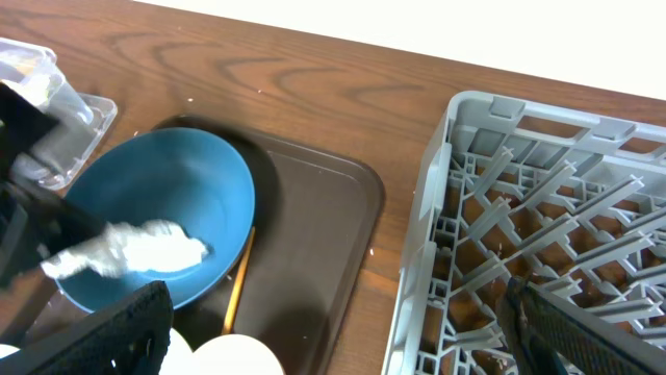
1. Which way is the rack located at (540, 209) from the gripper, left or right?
right
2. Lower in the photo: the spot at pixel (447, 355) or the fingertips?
the spot at pixel (447, 355)
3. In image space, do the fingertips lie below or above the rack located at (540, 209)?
below
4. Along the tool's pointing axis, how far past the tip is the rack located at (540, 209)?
24.8 centimetres
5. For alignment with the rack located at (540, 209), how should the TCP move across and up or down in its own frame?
right: 22.5 centimetres / down: 10.2 centimetres
